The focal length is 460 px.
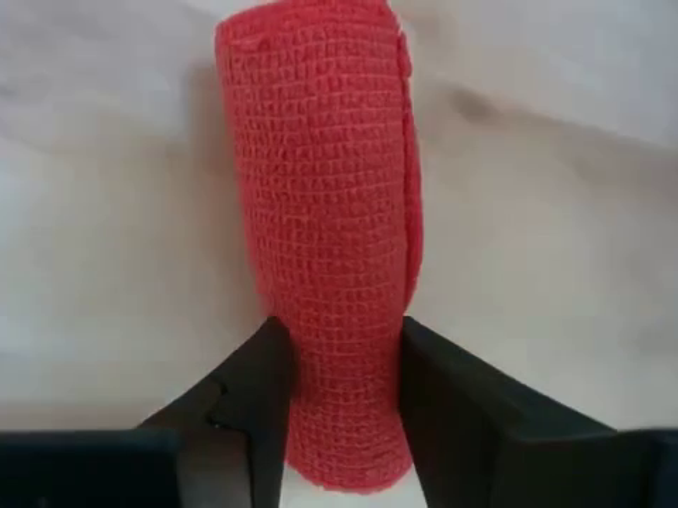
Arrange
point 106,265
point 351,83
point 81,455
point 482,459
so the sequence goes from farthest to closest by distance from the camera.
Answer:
point 106,265 > point 351,83 > point 482,459 > point 81,455

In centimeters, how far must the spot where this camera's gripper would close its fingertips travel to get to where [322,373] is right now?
1.4

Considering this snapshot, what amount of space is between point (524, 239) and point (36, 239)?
158 millimetres

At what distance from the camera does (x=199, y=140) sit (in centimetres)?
11.8

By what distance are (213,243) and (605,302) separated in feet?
0.547

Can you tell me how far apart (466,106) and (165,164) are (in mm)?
97

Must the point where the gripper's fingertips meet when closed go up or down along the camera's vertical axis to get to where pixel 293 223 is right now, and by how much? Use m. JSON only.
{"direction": "up", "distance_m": 0.026}

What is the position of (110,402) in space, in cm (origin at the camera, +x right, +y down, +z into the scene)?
(-6.2, 4.1, 11.9)

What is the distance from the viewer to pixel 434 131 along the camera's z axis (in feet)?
0.488

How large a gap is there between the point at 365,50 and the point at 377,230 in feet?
0.115

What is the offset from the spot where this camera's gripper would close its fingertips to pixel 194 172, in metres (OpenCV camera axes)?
(-0.040, -0.042, 0.009)

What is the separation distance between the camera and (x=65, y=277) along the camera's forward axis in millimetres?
109

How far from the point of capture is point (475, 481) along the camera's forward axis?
0.066 meters

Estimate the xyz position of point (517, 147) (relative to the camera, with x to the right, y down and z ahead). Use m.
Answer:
(0.062, -0.037, 0.165)

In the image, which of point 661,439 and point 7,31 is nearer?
point 661,439

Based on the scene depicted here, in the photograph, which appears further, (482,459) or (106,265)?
(106,265)

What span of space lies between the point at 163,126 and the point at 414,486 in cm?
15.3

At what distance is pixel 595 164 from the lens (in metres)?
0.183

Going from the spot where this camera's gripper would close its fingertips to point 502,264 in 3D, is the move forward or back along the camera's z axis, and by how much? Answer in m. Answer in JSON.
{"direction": "forward", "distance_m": 0.062}

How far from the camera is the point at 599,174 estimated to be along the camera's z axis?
7.27 inches

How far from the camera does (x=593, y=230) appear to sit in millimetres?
189

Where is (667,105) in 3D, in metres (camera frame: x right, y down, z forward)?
(0.133, -0.061, 0.195)

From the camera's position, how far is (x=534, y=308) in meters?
0.183

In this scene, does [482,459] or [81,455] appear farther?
[482,459]

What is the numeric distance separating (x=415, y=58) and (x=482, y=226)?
0.061 metres

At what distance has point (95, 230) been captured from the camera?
0.362 ft

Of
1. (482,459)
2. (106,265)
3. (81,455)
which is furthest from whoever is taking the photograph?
(106,265)
